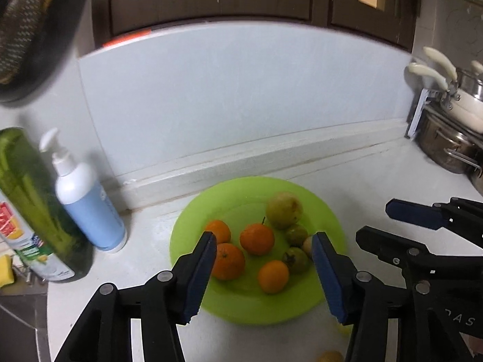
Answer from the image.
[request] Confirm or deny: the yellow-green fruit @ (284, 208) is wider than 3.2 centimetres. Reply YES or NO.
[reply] YES
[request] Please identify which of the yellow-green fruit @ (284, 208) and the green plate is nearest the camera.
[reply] The yellow-green fruit
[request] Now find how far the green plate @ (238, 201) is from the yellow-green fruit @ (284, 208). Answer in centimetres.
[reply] 8 centimetres
